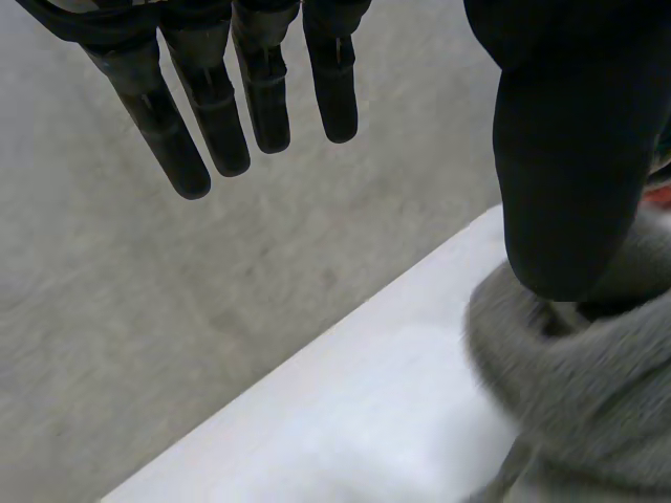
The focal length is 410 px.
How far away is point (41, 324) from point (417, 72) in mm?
770

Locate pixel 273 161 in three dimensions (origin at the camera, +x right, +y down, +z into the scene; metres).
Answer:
(-0.102, -0.150, 0.664)

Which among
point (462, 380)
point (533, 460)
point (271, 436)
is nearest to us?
point (533, 460)

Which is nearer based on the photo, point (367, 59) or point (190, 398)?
point (190, 398)

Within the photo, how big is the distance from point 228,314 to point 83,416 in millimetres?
218

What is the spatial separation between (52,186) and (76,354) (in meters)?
0.216

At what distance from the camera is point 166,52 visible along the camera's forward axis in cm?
59.5

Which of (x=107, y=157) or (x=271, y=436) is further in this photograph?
(x=107, y=157)

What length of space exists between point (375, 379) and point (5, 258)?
1.508ft

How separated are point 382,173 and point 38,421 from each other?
2.068ft

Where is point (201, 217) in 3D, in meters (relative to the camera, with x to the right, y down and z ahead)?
(-0.198, -0.055, 0.603)

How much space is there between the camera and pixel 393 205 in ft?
2.539

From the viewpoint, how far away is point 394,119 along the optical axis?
79.2 centimetres

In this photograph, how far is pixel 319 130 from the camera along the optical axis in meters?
0.709

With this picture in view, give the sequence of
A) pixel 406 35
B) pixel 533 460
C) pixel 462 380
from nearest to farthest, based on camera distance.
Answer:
pixel 533 460
pixel 462 380
pixel 406 35

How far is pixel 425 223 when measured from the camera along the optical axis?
80.7cm

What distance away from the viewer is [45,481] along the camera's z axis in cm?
48.9

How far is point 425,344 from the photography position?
0.459m

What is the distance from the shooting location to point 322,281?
0.689 metres

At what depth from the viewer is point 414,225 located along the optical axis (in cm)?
79.4

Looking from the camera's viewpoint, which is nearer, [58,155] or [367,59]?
[58,155]

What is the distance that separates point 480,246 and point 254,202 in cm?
37.4

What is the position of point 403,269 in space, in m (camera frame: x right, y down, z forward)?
(0.124, 0.028, 0.771)
